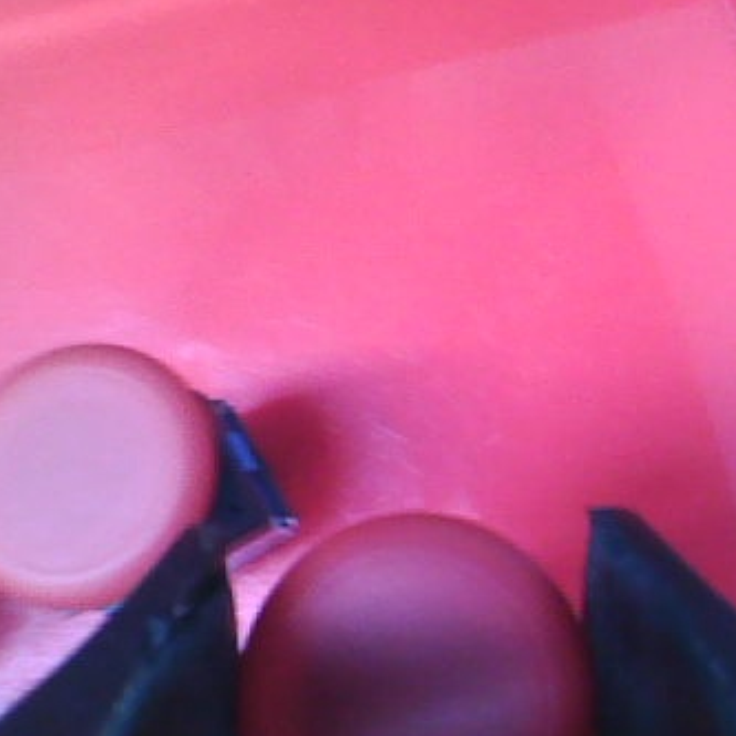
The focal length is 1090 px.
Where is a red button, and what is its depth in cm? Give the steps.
Location: (418, 688)
Edges: (239, 687), (591, 687)
Size in pixels = 591 − 239 = 352 px
Actual size ≈ 3.4 cm
Distance from the camera = focal length × actual size / size in pixels = 1090 × 3.4 / 352 = 10.5 cm
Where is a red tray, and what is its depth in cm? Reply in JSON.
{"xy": [584, 133], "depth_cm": 25.2}
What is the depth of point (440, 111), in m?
0.254
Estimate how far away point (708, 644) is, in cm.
8.4
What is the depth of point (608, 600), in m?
0.101
